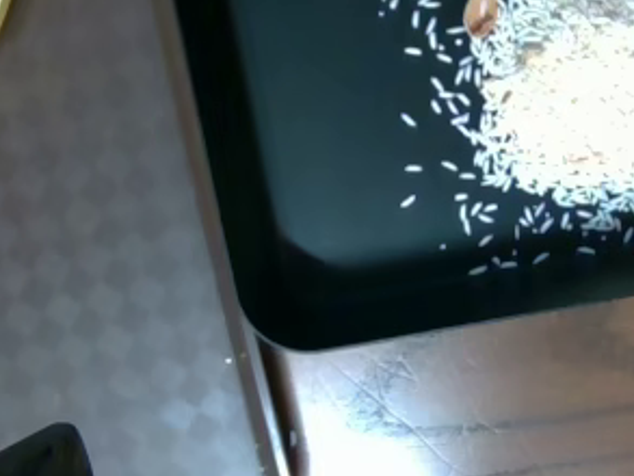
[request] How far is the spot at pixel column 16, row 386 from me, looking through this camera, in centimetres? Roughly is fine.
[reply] 31
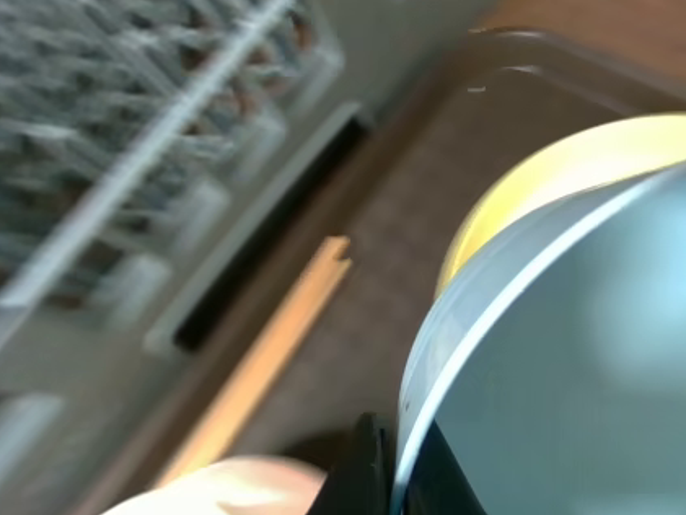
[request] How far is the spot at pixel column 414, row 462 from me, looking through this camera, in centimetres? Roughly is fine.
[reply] 7
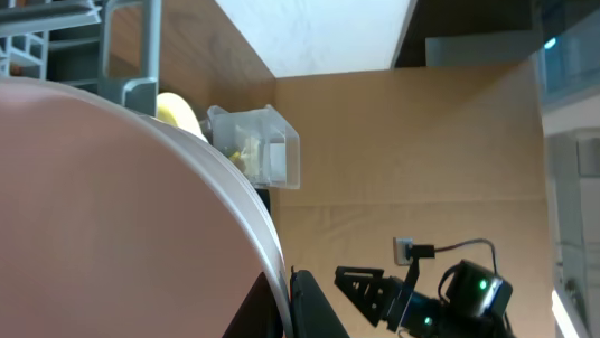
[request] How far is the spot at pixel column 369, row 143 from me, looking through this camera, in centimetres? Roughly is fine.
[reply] 109
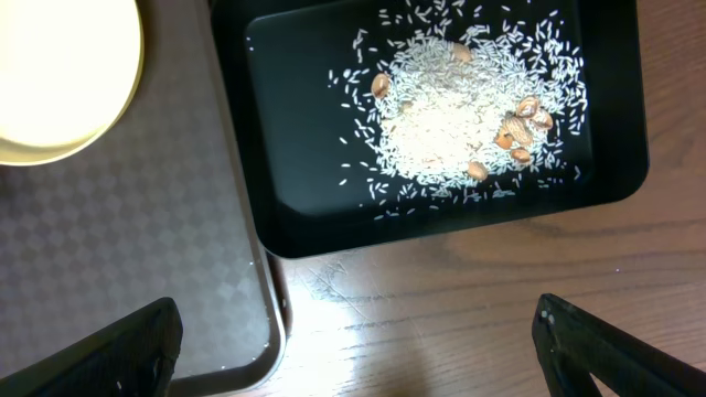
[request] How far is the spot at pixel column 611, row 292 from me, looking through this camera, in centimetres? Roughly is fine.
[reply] 29
